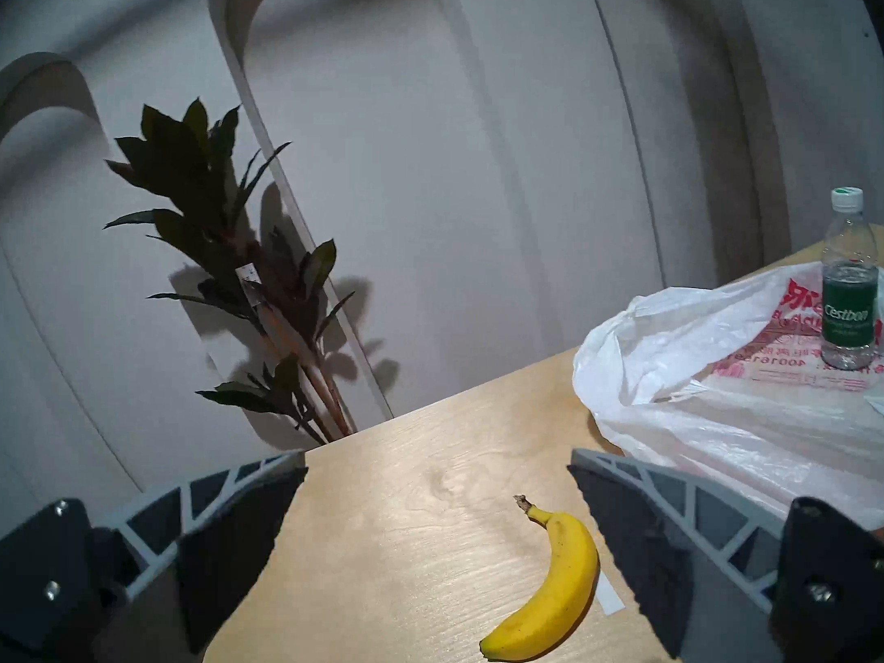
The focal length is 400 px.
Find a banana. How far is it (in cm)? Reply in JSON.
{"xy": [552, 587], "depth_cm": 25.8}
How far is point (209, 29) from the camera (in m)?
1.091
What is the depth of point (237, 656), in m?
0.307
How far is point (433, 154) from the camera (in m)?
1.516
